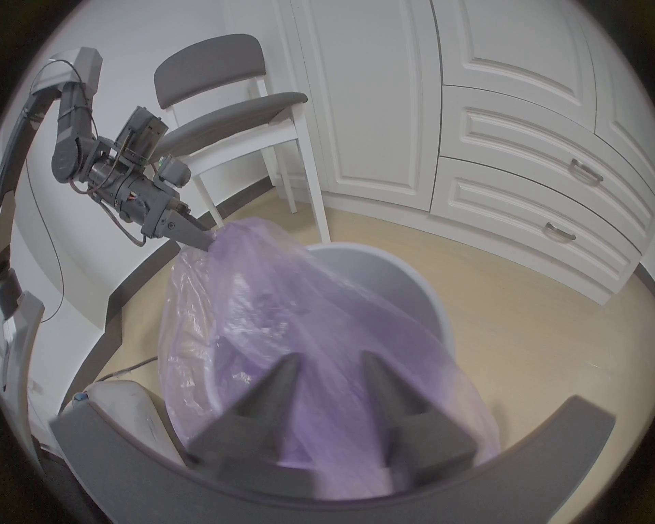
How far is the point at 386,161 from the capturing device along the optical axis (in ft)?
1.588

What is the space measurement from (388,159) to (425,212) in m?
0.207

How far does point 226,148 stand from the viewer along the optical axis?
0.269 m

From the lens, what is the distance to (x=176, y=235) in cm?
14.9

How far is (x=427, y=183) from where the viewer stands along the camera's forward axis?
0.449m

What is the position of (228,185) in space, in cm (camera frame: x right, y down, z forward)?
(-58.4, -45.5, 90.8)

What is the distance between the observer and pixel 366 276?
0.742 ft

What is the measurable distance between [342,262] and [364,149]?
0.459 meters

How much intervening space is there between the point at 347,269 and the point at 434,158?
42.2 centimetres

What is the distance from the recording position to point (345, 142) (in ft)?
1.691

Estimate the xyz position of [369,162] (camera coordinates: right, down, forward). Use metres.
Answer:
(0.139, -0.323, 0.520)

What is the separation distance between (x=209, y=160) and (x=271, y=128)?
133mm

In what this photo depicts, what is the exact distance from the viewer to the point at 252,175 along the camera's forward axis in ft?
3.300

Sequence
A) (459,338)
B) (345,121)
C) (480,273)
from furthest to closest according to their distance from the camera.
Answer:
(345,121), (480,273), (459,338)

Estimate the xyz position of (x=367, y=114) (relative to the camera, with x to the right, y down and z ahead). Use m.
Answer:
(0.117, -0.428, 0.410)

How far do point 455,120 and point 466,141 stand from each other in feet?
0.184

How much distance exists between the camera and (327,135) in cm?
53.2

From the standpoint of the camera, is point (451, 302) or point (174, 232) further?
point (451, 302)

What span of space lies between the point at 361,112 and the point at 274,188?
2.799 ft

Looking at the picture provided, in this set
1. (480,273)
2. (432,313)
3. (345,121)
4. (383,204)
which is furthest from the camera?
(383,204)

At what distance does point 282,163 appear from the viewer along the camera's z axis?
2.137 feet

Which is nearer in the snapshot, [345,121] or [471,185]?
[471,185]

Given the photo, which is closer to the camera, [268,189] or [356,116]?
[356,116]
